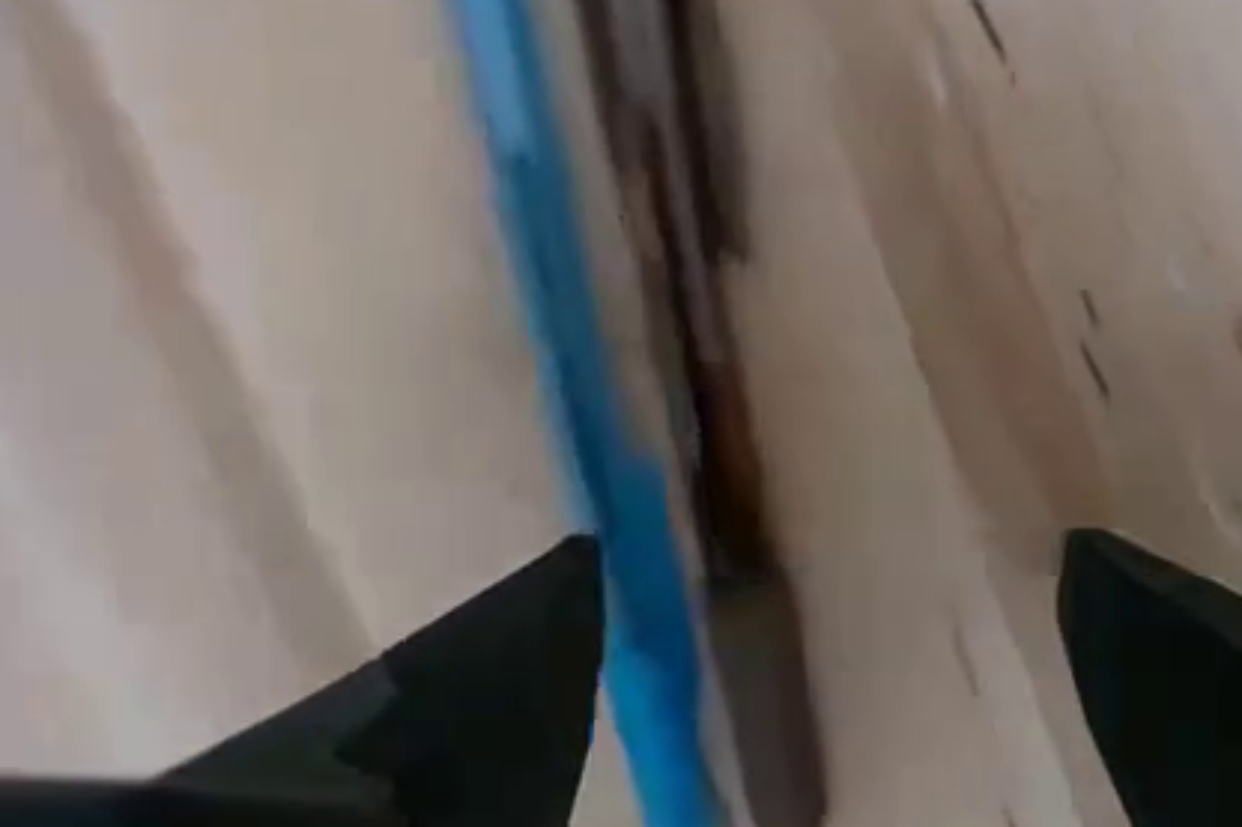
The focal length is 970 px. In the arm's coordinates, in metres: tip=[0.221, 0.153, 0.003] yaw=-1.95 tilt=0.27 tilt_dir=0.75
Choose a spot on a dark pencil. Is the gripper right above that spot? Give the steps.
Dark pencil: at (724, 473)
Spot straight below the gripper: (849, 532)
Error right in the image: about -0.016 m
Error up in the image: about 0.007 m
Image right, in the arm's axes = (cos(yaw), sin(yaw)) = (cos(-1.95), sin(-1.95)) = (-0.370, -0.929)
Image up, in the arm's axes = (-sin(yaw), cos(yaw)) = (0.929, -0.370)
Move = error right * image right + error up * image up = -0.016 * (-0.370, -0.929) + 0.007 * (0.929, -0.370) = (0.012, 0.012) m
Goal = tip + move = (0.221, 0.153) + (0.012, 0.012) = (0.233, 0.165) m
Length of the move = sqrt(0.012^2 + 0.012^2) = 0.017 m
Lined up (within 0.02 m)? 0.017 < 0.02, so yes
